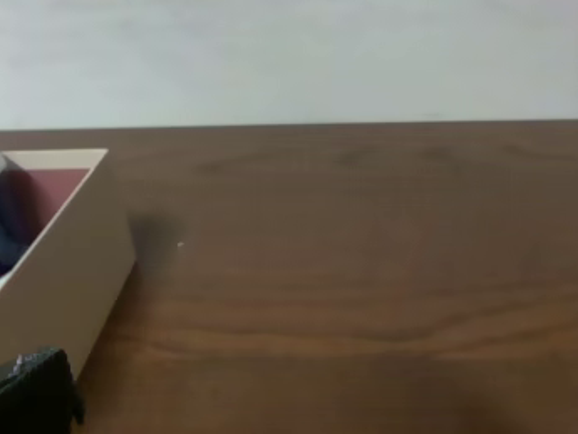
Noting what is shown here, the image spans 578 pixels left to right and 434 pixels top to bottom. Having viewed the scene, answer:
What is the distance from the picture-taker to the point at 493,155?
525 mm

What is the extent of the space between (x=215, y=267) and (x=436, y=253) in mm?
164

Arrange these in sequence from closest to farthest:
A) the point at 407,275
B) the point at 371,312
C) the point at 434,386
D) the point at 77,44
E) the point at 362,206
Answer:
1. the point at 434,386
2. the point at 371,312
3. the point at 407,275
4. the point at 362,206
5. the point at 77,44

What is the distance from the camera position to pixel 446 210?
0.449 meters

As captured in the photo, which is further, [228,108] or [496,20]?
[228,108]

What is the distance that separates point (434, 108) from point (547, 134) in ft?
0.402

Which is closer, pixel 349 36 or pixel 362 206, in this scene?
pixel 362 206

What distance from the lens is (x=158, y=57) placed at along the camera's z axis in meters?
0.590

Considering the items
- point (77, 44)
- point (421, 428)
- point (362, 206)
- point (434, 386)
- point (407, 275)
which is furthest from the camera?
point (77, 44)

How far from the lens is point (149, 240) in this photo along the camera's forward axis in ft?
1.447

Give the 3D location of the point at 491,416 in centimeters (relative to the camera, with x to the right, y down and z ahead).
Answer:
(10.6, 10.4, 28.1)

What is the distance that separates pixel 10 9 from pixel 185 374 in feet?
1.508

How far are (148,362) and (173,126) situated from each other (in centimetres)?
36.0

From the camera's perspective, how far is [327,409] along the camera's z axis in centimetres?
29.4

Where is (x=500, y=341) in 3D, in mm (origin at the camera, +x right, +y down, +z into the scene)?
(128, 75, 323)

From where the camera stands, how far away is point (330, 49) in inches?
22.27

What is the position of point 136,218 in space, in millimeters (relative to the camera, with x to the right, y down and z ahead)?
(-128, 1, 469)

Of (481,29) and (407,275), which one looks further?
(481,29)

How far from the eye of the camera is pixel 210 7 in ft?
1.817

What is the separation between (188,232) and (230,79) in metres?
0.221

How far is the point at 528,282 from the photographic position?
0.366m

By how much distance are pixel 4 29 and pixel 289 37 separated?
304 millimetres

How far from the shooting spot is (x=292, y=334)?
0.343 m
